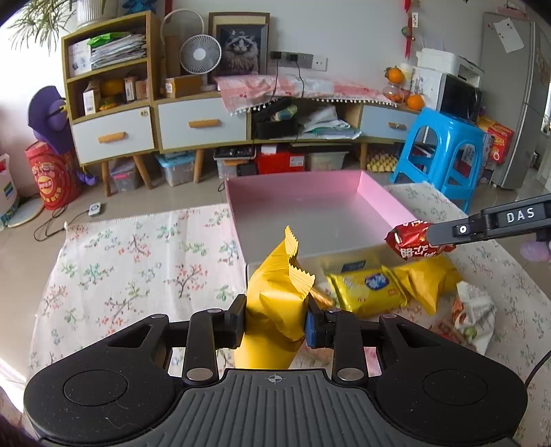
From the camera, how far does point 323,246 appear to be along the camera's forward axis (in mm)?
345

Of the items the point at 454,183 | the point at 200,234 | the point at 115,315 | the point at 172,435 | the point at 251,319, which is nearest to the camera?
the point at 172,435

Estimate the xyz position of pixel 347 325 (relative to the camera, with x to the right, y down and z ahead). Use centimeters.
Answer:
(2.6, 3.2, 8.9)

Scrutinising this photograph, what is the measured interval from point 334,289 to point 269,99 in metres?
0.926

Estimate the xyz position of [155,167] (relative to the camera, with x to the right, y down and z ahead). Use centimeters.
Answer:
(-56.7, -32.8, 107.7)

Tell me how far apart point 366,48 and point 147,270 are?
1.524 metres

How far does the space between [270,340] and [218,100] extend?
996mm

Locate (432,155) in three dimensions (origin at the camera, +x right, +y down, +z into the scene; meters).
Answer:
(0.935, -0.493, 1.282)

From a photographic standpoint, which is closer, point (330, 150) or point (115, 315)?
point (115, 315)

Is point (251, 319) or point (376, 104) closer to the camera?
point (251, 319)

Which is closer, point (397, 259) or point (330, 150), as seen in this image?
point (397, 259)

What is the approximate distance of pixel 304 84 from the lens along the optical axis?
3.223 feet

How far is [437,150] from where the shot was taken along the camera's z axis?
36.65 inches

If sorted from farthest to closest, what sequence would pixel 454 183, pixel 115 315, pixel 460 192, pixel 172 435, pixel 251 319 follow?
1. pixel 454 183
2. pixel 460 192
3. pixel 115 315
4. pixel 251 319
5. pixel 172 435

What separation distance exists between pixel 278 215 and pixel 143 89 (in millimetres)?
955

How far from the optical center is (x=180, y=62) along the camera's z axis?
84.5 cm

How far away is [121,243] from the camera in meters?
0.330

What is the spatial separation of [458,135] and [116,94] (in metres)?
1.509

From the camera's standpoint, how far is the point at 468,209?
3.538 ft

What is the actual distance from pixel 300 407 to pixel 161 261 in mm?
304

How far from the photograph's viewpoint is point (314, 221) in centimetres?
38.7

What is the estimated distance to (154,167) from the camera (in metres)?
1.070

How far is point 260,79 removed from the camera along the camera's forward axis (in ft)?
3.093
